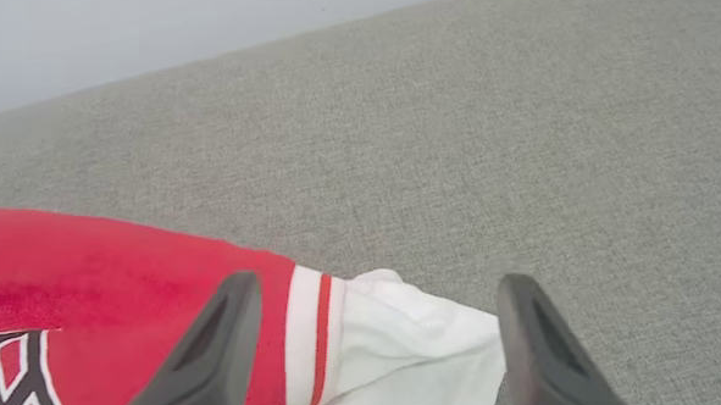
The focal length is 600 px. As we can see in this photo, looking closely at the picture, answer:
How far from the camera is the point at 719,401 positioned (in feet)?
0.69

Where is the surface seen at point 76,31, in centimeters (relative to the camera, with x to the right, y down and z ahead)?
(-26.8, -16.2, 57.1)

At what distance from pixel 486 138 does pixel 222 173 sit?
14.0cm

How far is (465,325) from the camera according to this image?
20.9cm

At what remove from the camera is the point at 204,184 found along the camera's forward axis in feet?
1.05

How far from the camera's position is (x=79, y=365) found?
0.669 ft

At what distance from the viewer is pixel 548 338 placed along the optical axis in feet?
0.32

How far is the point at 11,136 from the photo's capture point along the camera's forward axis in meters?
0.40

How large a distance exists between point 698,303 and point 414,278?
0.367 ft

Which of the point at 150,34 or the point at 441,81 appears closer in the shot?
the point at 441,81

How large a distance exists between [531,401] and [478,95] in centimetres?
26.6

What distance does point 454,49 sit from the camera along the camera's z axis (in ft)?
1.24

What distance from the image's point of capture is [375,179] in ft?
0.99

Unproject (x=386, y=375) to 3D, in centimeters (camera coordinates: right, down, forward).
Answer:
(0.9, 5.9, 20.7)

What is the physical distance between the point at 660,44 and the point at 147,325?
0.32m

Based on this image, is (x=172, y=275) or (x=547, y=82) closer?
(x=172, y=275)

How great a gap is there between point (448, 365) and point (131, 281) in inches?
4.77

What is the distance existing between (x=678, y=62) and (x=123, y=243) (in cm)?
30.8

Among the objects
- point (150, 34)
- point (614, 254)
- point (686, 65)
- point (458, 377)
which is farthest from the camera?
point (150, 34)

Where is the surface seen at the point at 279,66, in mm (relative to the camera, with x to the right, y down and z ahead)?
(-53, -90, 403)

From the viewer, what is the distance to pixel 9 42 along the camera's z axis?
22.26 inches

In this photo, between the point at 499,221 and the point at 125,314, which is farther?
the point at 499,221

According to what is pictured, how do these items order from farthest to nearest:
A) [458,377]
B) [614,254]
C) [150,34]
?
[150,34] → [614,254] → [458,377]
